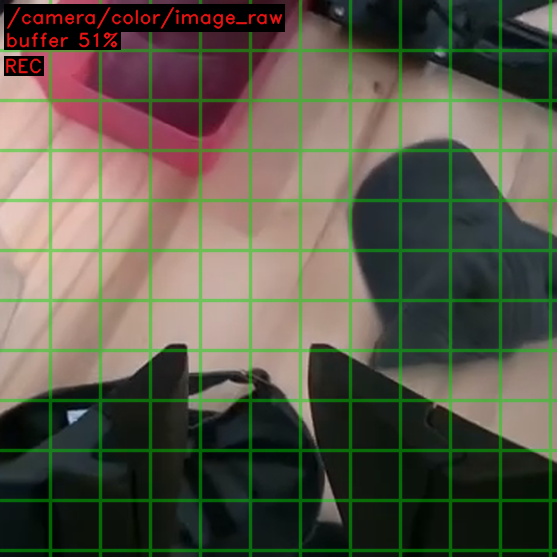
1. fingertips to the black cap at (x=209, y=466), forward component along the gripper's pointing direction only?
Measured along the approach axis, the fingertips are short of the black cap at (x=209, y=466) by 7.6 inches.
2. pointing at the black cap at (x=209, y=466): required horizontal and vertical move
In the plane perpendicular to the gripper's axis, the tool must move to align with the black cap at (x=209, y=466) by 0.3 inches left and 7.4 inches down.
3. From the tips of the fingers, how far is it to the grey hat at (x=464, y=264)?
The grey hat at (x=464, y=264) lies roughly 11.8 inches from the fingertips.
